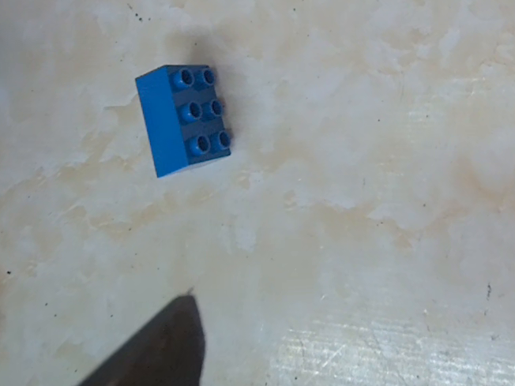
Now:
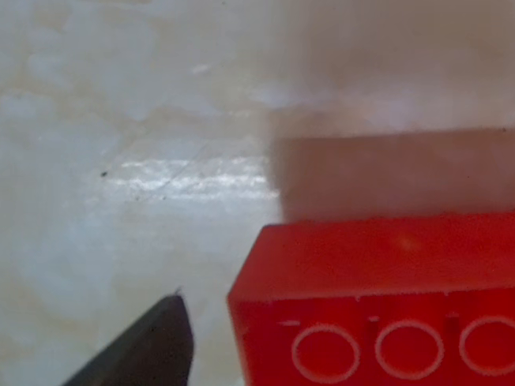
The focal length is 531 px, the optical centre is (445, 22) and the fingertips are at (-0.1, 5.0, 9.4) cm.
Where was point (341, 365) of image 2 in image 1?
out of view
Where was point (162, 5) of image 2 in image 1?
out of view
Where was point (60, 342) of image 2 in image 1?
[482, 206]
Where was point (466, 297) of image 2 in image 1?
out of view
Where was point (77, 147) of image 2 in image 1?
[510, 90]
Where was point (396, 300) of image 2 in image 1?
out of view
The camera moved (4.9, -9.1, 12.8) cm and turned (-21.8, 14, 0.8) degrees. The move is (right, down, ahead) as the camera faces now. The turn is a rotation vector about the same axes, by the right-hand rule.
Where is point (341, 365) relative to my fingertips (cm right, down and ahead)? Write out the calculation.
Same point in image 1: out of view, so can't triangulate
Estimated depth ≈ 10.5 cm
Right of the camera ≈ -2.1 cm
Down from the camera ≈ 6.4 cm
Offset = (right, down, depth) - fingertips = (-2.1, 6.4, 10.5) - (-0.1, 5.0, 9.4) = (-2.0, 1.4, 1.1) cm
Is that point where the fingertips would close? maybe
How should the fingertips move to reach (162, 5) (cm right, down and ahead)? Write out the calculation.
Same point in image 1: out of view, so can't triangulate
Estimated depth ≈ 10.6 cm
Right of the camera = (x - centre x) × depth / focal length = (162 - 445) × 10.6 / 531 = -5.6 cm
Down from the camera = (y - centre y) × depth / focal length = (5 - 22) × 10.6 / 531 = -0.3 cm
Offset = (right, down, depth) - fingertips = (-5.6, -0.3, 10.6) - (-0.1, 5.0, 9.4) = (-5.5, -5.3, 1.2) cm
Is that point where the fingertips would close? no
